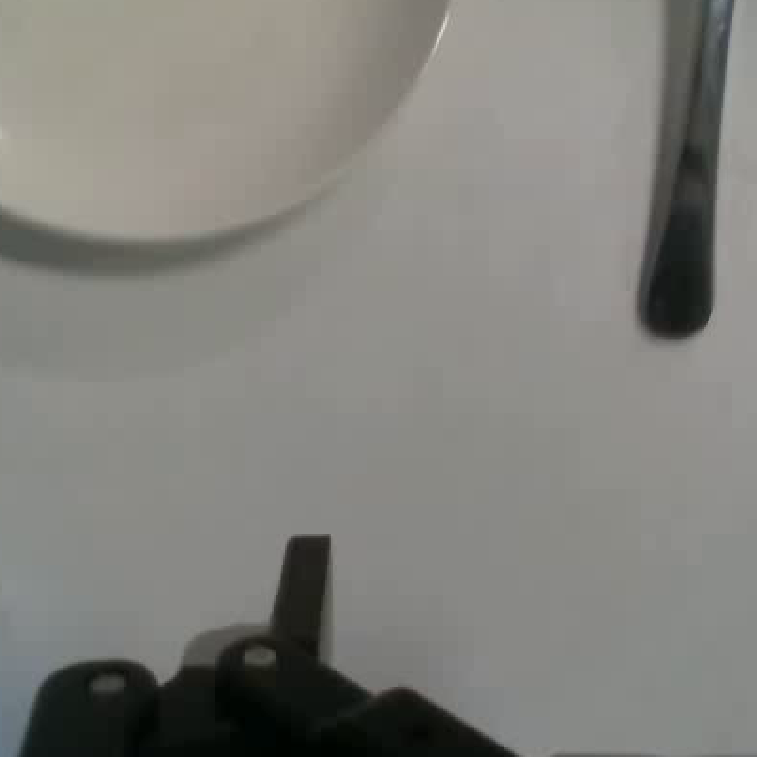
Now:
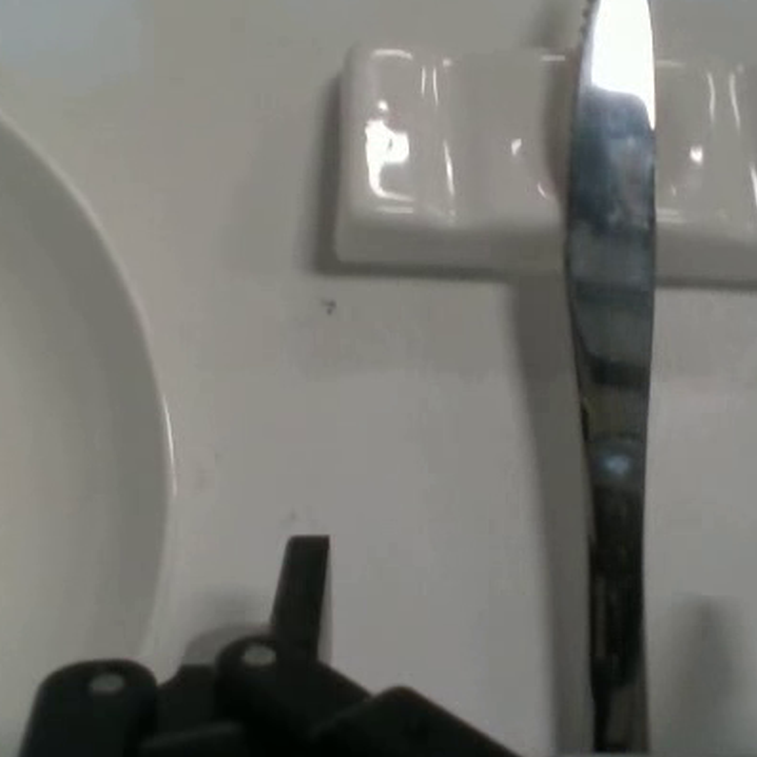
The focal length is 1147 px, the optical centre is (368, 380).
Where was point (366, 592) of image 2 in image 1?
[538, 48]
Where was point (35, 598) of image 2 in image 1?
[348, 22]
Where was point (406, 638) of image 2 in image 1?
[560, 77]
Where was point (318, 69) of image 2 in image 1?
out of view
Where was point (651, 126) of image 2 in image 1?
out of view
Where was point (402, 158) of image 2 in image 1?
out of view
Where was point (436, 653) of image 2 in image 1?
[577, 88]
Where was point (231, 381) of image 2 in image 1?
out of view
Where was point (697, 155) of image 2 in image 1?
out of view
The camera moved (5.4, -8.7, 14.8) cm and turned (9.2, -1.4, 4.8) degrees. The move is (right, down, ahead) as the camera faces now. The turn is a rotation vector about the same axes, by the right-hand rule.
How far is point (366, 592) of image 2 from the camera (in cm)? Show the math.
Match in image 1: (538, 48)
Lens distortion: small
With the camera's turn undone = (538, 48) rotated by (-9.2, 1.4, -4.8) degrees = (541, 226)
Disparity in y = 226 - 592 = -366 px
Pixels from centre = 226 - 380 = -154 px
Depth = (focal length * move down - pixels from centre * move ahead) / disparity = (1147 * (-8.7) - (-154) * 14.8) / (-366) = (-9978.9 - (-2279.2)) / (-366) = -7699.7 / (-366) = 21.0 cm
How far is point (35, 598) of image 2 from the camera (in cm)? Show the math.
Match in image 1: (348, 22)
Lens distortion: small
With the camera's turn undone = (348, 22) rotated by (-9.2, 1.4, -4.8) degrees = (355, 218)
Disparity in y = 218 - 598 = -380 px
Pixels from centre = 218 - 380 = -162 px
Depth = (focal length * move down - pixels from centre * move ahead) / disparity = (1147 * (-8.7) - (-162) * 14.8) / (-380) = (-9978.9 - (-2397.6)) / (-380) = -7581.3 / (-380) = 20.0 cm
